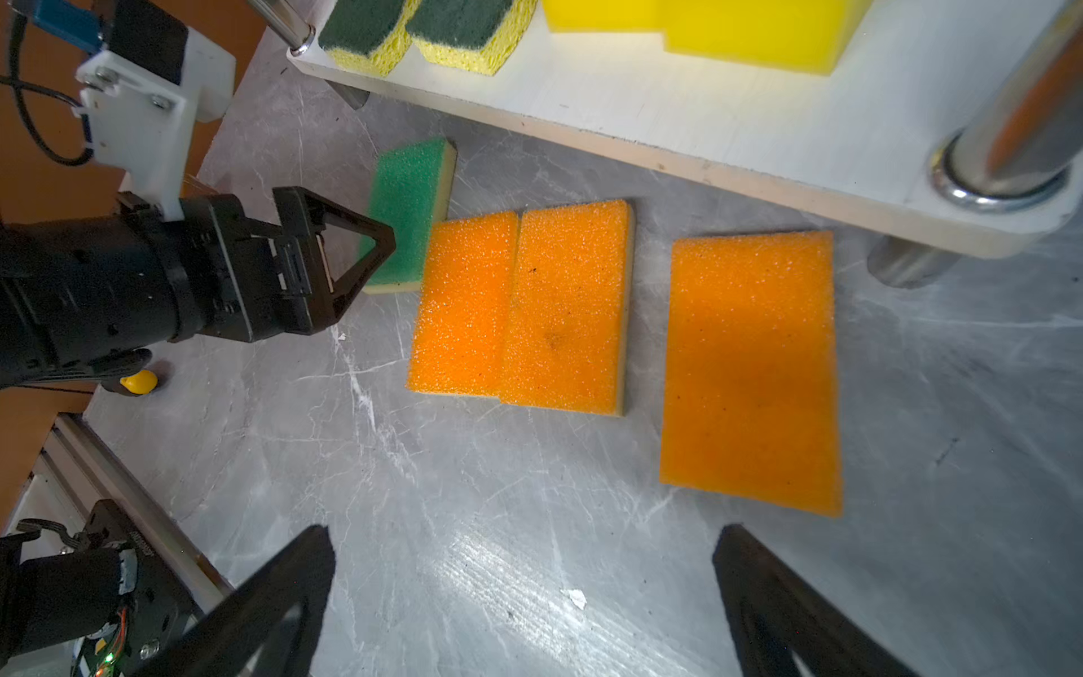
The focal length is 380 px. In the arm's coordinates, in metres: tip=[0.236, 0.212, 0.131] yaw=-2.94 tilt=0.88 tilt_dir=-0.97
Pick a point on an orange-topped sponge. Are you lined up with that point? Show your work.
Orange-topped sponge: pixel (750, 429)
Where the gripper would land if lowered vertically: (622, 502)
Error right in the image ≈ 0.061 m
Error up in the image ≈ 0.030 m
Image right, in the arm's axes = (cos(yaw), sin(yaw)) = (cos(-2.94), sin(-2.94)) = (-0.980, -0.200)
Image up, in the arm's axes = (-sin(yaw), cos(yaw)) = (0.200, -0.980)
Move = error right * image right + error up * image up = 0.061 * (-0.980, -0.200) + 0.030 * (0.200, -0.980) = (-0.054, -0.042) m
Target = tip + move = (0.236, 0.212) + (-0.054, -0.042) = (0.182, 0.170) m
Length of the move = sqrt((-0.054)^2 + (-0.042)^2) = 0.068 m
Lined up (within 0.02 m)? 0.068 >= 0.02, so no
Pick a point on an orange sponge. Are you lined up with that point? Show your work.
Orange sponge: pixel (460, 330)
Where the gripper would land if lowered vertically: (622, 502)
Error right in the image ≈ -0.091 m
Error up in the image ≈ 0.094 m
Image right, in the arm's axes = (cos(yaw), sin(yaw)) = (cos(-2.94), sin(-2.94)) = (-0.980, -0.200)
Image up, in the arm's axes = (-sin(yaw), cos(yaw)) = (0.200, -0.980)
Move = error right * image right + error up * image up = -0.091 * (-0.980, -0.200) + 0.094 * (0.200, -0.980) = (0.108, -0.074) m
Target = tip + move = (0.236, 0.212) + (0.108, -0.074) = (0.344, 0.138) m
Length of the move = sqrt(0.108^2 + (-0.074)^2) = 0.131 m
Lined up (within 0.02 m)? 0.131 >= 0.02, so no
